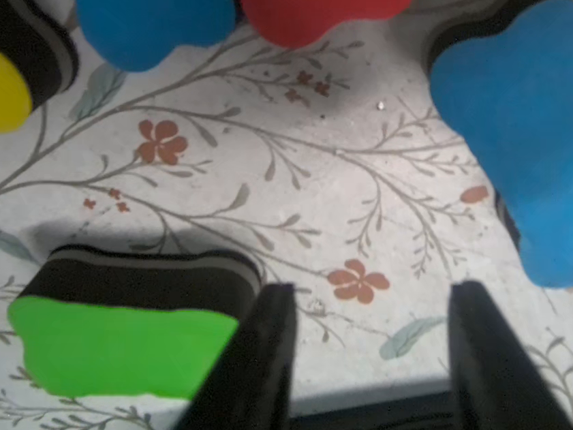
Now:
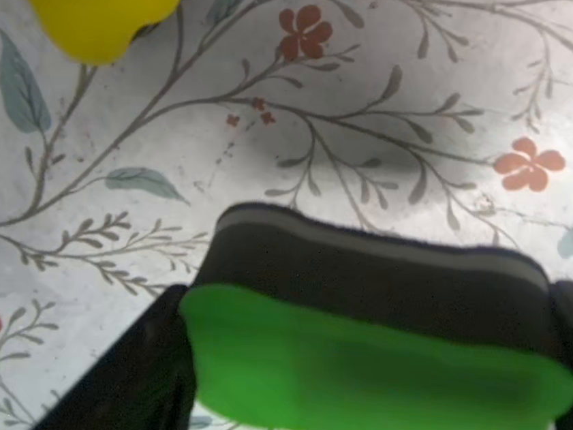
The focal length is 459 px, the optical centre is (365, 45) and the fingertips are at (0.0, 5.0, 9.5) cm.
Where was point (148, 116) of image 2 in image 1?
[7, 187]
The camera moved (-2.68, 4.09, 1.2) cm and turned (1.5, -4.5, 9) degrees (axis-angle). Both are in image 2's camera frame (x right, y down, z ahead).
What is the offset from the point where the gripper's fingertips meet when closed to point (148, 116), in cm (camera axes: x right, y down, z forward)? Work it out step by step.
Same point in image 1: (7, 187)
Lens distortion: small
Corrected for the turn = (7, 187) rotated by (-1.5, 4.5, -9) degrees = (84, 242)
Disparity in y = 242 - 116 = 126 px
Pixels from centre = 242 - 45 = 197 px
Depth = (focal length · move down - pixels from centre · move ahead) / disparity = (459 · 4.09 - 197 · 1.2) / 126 = (1877.31 - 236.4) / 126 = 1640.91 / 126 = 13.0 cm
Right of the camera = (x - centre x) · depth / focal length = (148 - 365) · 13.0 / 459 = -6.1 cm
Down from the camera = (y - centre y) · depth / focal length = (116 - 45) · 13.0 / 459 = 2.0 cm
From the fingertips = (right, down, depth) - fingertips = (-6.1, 2.0, 13.0) - (0.0, 5.0, 9.5) = (-6.1, -3.0, 3.5) cm
Between the fingers? no
